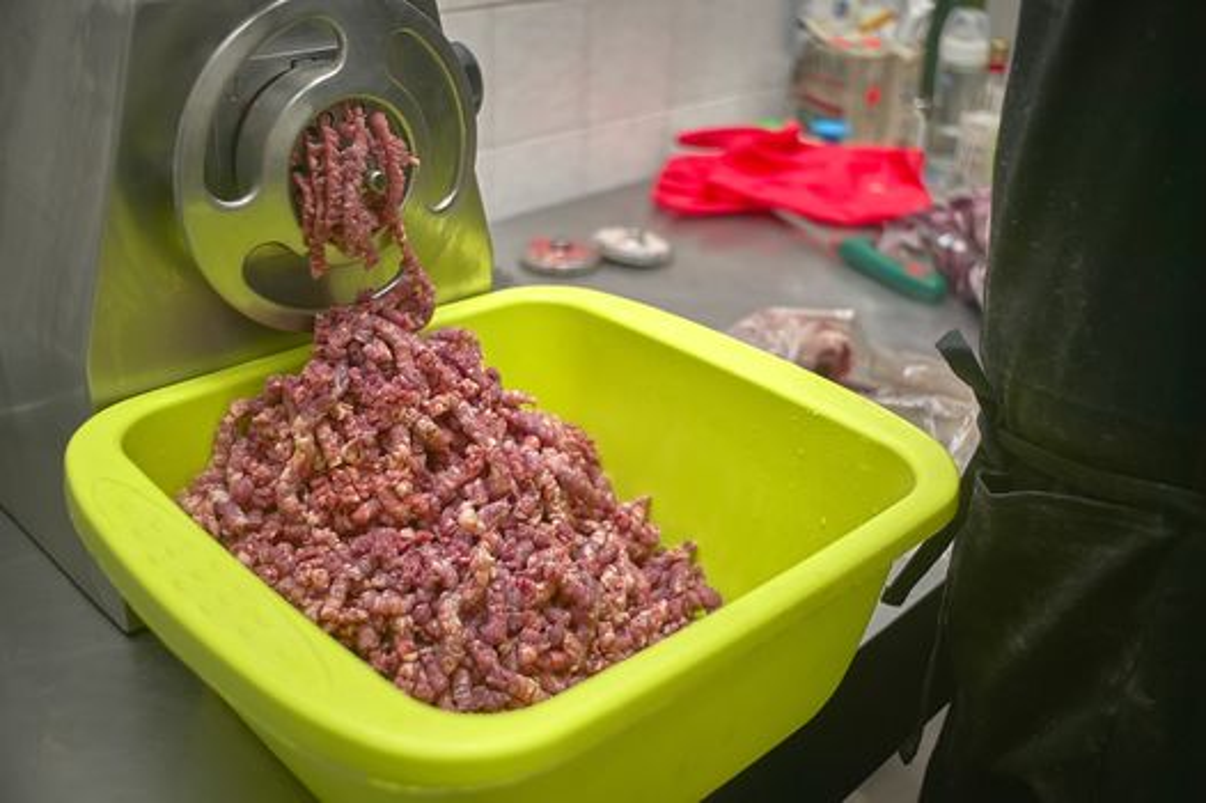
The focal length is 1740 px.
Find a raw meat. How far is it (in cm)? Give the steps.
Pixel: (349, 184)
Endpoints: (319, 276), (358, 106)
Size in the image = √((358 − 319)² + (276 − 106)²) = 174 px
Physical size ≈ 10.5 cm
Depth = focal length × physical size ÷ size in the image = 1740 × 10.5 ÷ 174 = 105.0 cm
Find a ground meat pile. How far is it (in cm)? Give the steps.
Pixel: (441, 515)
Endpoints: (244, 400), (656, 638)
Size in the image = √((656 − 244)² + (638 − 400)²) = 476 px
Physical size ≈ 28.2 cm
Depth = focal length × physical size ÷ size in the image = 1740 × 28.2 ÷ 476 = 103.1 cm
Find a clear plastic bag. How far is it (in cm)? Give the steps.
Pixel: (872, 370)
Endpoints: (755, 313), (977, 430)
Size in the image = √((977 − 755)² + (430 − 313)²) = 251 px
Physical size ≈ 19.9 cm
Depth = focal length × physical size ÷ size in the image = 1740 × 19.9 ÷ 251 = 138.0 cm
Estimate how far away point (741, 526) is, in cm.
112.2
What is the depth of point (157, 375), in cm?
105.1
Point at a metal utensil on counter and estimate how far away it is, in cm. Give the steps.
Pixel: (560, 255)
Endpoints: (523, 255), (597, 258)
Size in the image = √((597 − 523)² + (258 − 255)²) = 74 px
Physical size ≈ 6.7 cm
Depth = focal length × physical size ÷ size in the image = 1740 × 6.7 ÷ 74 = 157.5 cm
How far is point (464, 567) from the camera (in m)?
1.004
